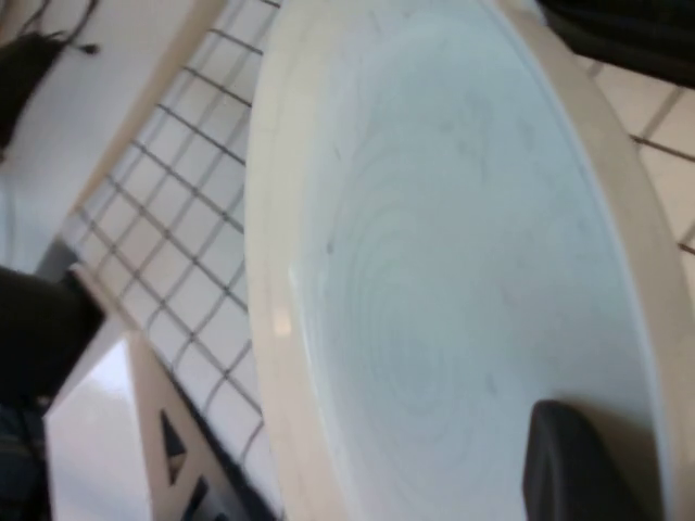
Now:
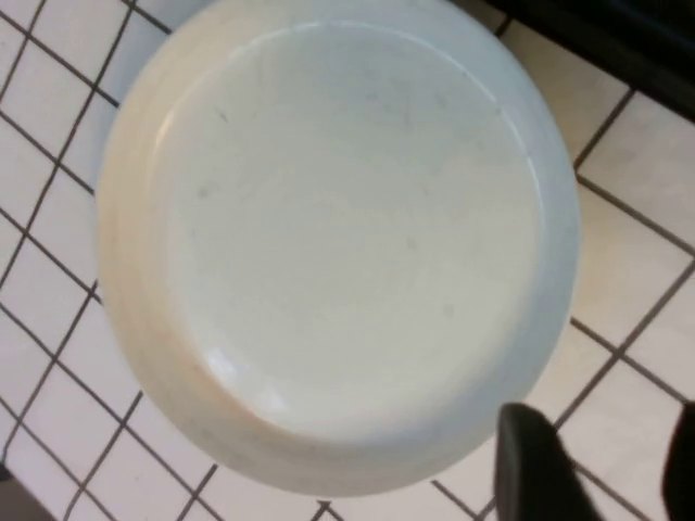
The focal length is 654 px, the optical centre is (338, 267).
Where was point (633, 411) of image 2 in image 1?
out of view
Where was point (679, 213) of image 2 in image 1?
out of view
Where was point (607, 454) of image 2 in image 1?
out of view
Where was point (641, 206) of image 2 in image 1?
out of view
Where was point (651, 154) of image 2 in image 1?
out of view
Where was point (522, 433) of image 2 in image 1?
on the gripper
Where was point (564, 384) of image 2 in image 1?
out of view
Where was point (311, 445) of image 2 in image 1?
out of view
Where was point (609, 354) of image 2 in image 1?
out of view
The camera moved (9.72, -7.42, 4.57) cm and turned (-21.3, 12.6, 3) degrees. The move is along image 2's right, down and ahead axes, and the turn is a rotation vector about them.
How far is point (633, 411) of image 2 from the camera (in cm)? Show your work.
Match in image 1: out of view, so can't triangulate
Depth by eye ≈ 26.0 cm
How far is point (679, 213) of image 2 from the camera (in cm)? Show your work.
Match in image 1: out of view, so can't triangulate
Depth by eye ≈ 24.8 cm
